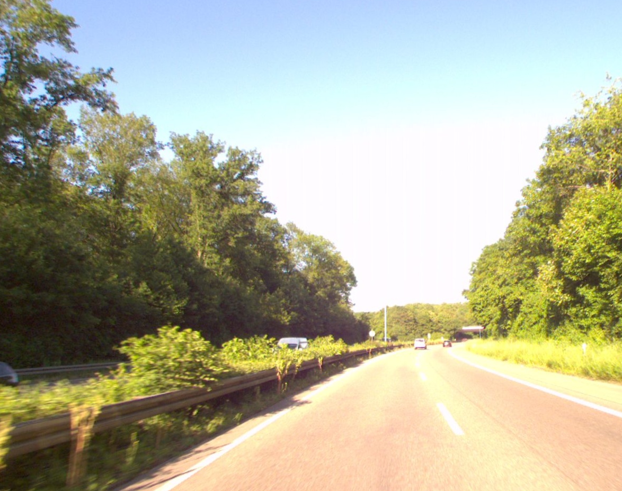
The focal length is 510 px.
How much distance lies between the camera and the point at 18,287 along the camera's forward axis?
101 ft

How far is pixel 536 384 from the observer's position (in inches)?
640

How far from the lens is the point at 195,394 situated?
9266 millimetres

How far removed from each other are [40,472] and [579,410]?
32.0 feet

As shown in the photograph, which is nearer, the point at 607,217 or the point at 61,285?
the point at 607,217

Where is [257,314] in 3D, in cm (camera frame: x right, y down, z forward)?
(-655, 898, 6797)

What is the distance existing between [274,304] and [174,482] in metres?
71.7

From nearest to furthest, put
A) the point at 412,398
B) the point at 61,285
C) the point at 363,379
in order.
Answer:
the point at 412,398 < the point at 363,379 < the point at 61,285

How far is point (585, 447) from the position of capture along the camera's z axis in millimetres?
6418

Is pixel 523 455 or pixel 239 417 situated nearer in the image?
pixel 523 455

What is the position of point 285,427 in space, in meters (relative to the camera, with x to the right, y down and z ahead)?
(-0.43, 3.19, 8.89)

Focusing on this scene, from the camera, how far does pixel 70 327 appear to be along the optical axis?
3340cm

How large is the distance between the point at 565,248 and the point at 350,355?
15573 millimetres

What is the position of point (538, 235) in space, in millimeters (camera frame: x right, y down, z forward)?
(23510, -1215, 50902)

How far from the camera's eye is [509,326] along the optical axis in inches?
2202

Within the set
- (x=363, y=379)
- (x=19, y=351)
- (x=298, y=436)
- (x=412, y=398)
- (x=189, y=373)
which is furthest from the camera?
(x=19, y=351)

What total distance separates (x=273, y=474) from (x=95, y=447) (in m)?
2.42

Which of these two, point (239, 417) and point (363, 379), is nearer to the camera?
point (239, 417)

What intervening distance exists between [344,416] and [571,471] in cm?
553

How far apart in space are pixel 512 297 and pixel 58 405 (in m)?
50.3

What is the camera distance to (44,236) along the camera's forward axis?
32670 millimetres

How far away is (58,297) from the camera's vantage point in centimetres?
3192

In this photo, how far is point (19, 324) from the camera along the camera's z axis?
31.3 meters
